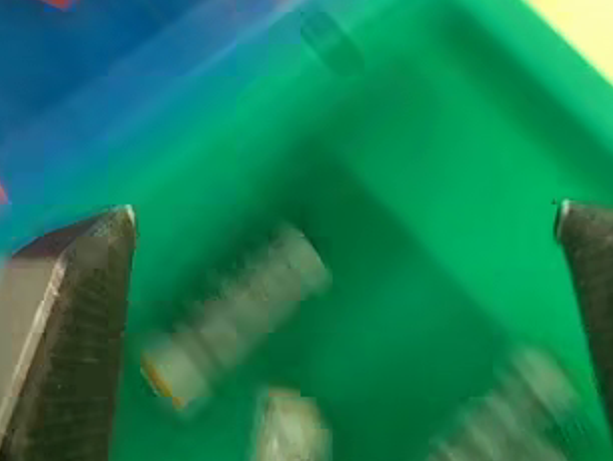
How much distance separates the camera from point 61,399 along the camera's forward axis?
71 mm

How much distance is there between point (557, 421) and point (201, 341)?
0.268 feet

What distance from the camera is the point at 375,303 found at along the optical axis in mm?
189

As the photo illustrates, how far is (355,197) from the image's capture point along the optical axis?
7.55 inches

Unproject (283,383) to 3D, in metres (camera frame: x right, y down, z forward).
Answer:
(-0.005, 0.034, 0.181)

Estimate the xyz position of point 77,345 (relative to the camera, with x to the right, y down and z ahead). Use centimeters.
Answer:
(-2.2, 1.1, 7.6)

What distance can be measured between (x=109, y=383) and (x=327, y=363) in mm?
100

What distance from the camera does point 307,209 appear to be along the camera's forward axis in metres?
0.190

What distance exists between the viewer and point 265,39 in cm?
15.0

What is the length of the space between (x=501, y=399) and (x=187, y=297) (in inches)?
2.94

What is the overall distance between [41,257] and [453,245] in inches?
5.18

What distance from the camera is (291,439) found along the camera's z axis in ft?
0.578

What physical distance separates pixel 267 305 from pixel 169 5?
0.083m

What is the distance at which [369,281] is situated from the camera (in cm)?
19.0

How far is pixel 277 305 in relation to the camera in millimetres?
185

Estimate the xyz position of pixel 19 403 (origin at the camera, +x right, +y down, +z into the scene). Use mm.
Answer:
(-23, 14, 62)

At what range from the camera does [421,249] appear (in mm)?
192

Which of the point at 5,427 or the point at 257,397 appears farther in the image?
the point at 257,397
